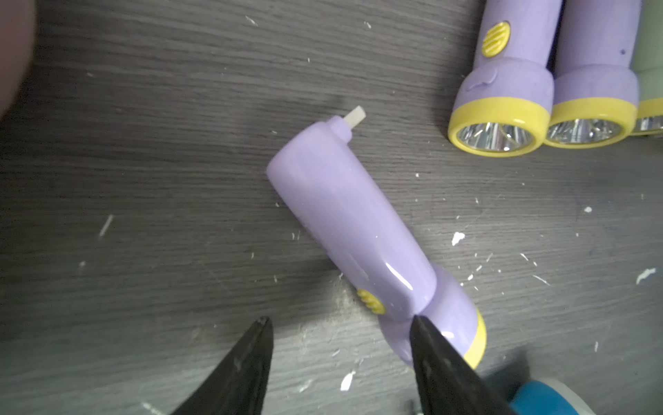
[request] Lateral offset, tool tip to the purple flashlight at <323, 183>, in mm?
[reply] left by 5 millimeters
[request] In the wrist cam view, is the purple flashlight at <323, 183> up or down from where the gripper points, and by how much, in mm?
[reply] up by 55 millimeters
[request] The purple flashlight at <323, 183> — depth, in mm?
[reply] 84 millimeters
